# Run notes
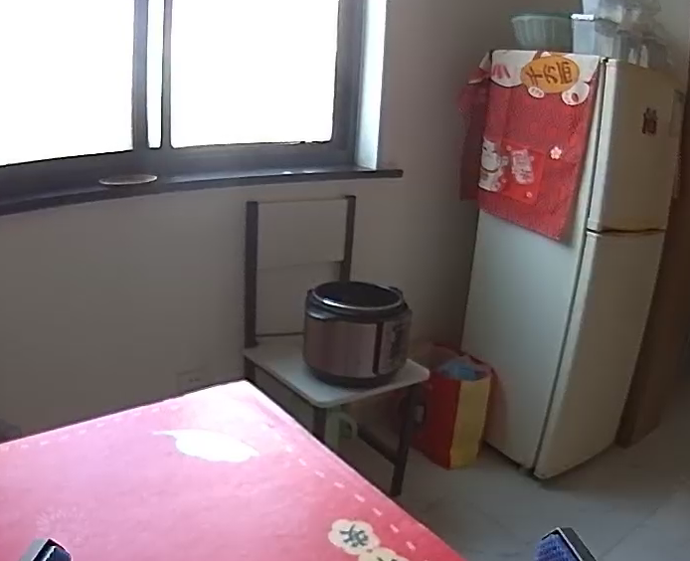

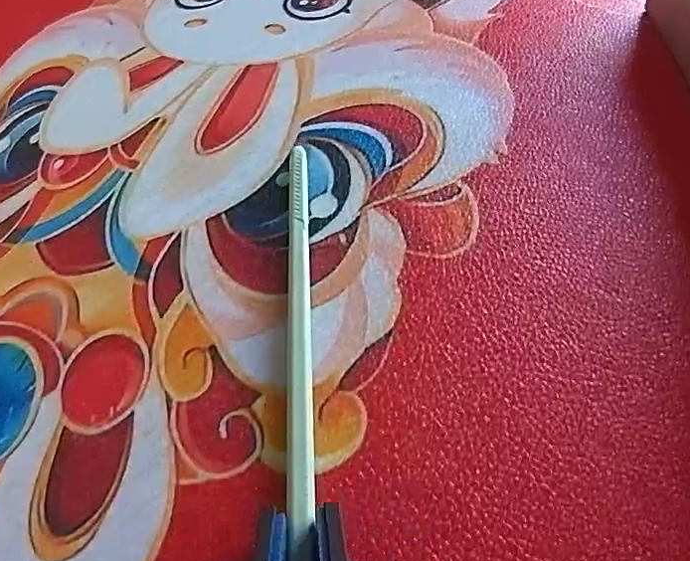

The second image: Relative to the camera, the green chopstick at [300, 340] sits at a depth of 14 cm.
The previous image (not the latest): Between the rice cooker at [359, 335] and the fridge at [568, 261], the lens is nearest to the rice cooker.
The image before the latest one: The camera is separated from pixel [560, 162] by 172 cm.
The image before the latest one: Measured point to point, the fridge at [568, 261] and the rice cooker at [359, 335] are 71 cm apart.
